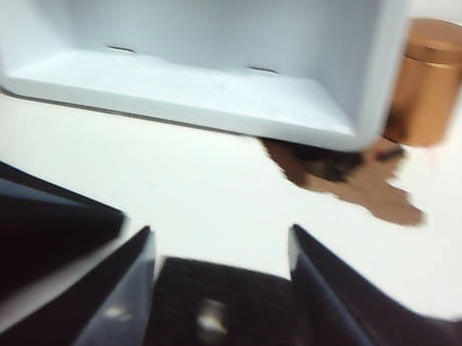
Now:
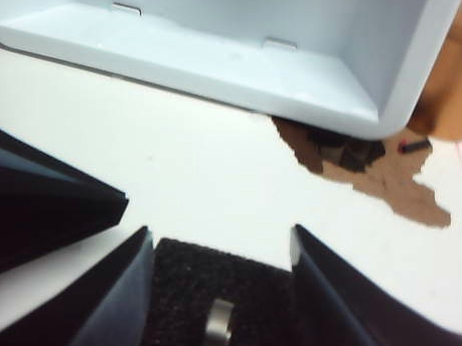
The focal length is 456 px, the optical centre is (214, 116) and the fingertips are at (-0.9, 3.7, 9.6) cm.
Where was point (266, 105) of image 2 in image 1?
[254, 128]
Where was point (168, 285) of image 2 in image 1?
[171, 294]
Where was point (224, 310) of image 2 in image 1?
[217, 309]
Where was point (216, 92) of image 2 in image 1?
[208, 120]
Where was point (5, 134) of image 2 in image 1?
[24, 173]
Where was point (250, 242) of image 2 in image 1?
[245, 254]
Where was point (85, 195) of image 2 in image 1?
[92, 216]
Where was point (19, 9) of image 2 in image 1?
[24, 60]
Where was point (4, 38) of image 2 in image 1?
[13, 87]
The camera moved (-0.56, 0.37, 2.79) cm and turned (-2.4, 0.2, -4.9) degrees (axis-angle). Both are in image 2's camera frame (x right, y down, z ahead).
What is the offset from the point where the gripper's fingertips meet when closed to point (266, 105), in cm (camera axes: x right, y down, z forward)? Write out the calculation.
Same point in image 1: (254, 128)
Lens distortion: small
With the camera's turn undone = (254, 128) rotated by (2.4, -0.2, 4.9) degrees = (252, 112)
Shift in x = 252 − 266 = -14 px
Pixels from centre = 252 − 214 = 38 px
Depth = (focal length × move right − pixels from centre × move ahead) / shift = (456 × (-0.56) − 38 × 2.79) / (-14) = (-255.36 − 106.02) / (-14) = -361.38 / (-14) = 25.8 cm
Right of the camera = (x − centre x) × depth / focal length = (266 − 214) × 25.8 / 456 = 2.9 cm
Down from the camera = (y − centre y) × depth / focal length = (105 − 116) × 25.8 / 456 = -0.6 cm
Offset = (right, down, depth) − fingertips = (2.9, -0.6, 25.8) − (-0.9, 3.7, 9.6) = (3.8, -4.3, 16.2) cm
Between the fingers? no
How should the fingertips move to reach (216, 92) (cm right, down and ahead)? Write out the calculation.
Same point in image 1: (208, 120)
Lens distortion: small
With the camera's turn undone = (208, 120) rotated by (2.4, -0.2, 4.9) degrees = (207, 100)
Shift in x = 207 − 216 = -9 px, too small to triangulate
Depth by eye ≈ 25.6 cm
Right of the camera = (x − centre x) × depth / focal length = (216 − 214) × 25.6 / 456 = 0.1 cm
Down from the camera = (y − centre y) × depth / focal length = (92 − 116) × 25.6 / 456 = -1.3 cm
Offset = (right, down, depth) − fingertips = (0.1, -1.3, 25.6) − (-0.9, 3.7, 9.6) = (1.0, -5.0, 16.0) cm
Between the fingers? no
